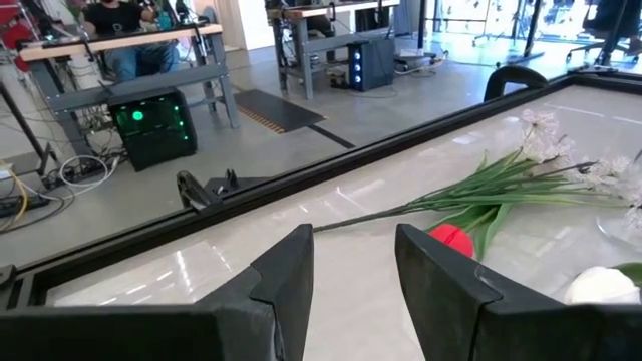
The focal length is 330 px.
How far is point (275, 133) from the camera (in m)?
2.563
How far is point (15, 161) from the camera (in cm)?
258.4
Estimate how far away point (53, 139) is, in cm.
271.1
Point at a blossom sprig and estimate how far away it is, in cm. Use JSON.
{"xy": [562, 164], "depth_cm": 29.9}
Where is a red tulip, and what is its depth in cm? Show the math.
Pixel: (456, 239)
Opposite edges: (437, 227), (473, 248)
Apparent size = √((473 − 437)² + (248 − 227)²) = 42 px
True size ≈ 3.0 cm
Depth = focal length × true size ÷ apparent size = 330 × 3.0 ÷ 42 = 23.6 cm
